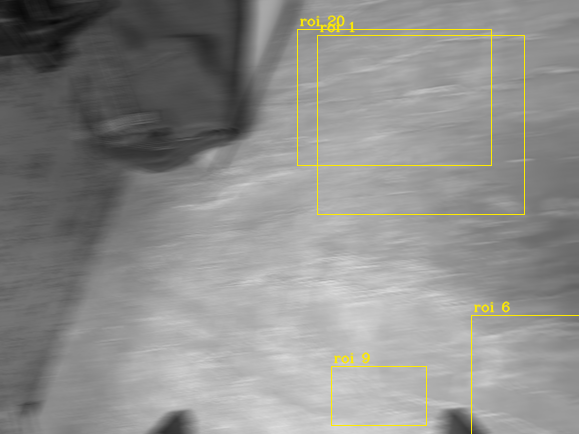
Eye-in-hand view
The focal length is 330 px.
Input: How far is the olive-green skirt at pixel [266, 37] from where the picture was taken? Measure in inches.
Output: 15.5 inches
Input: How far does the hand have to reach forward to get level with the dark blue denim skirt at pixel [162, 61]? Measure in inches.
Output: 14.8 inches
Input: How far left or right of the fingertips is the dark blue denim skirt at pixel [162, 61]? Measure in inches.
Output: 7.1 inches to the left
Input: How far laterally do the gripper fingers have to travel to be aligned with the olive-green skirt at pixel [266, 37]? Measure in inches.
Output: 2.2 inches to the left
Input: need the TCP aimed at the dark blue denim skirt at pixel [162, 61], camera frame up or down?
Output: up
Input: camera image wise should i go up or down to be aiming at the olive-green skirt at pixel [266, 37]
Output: up
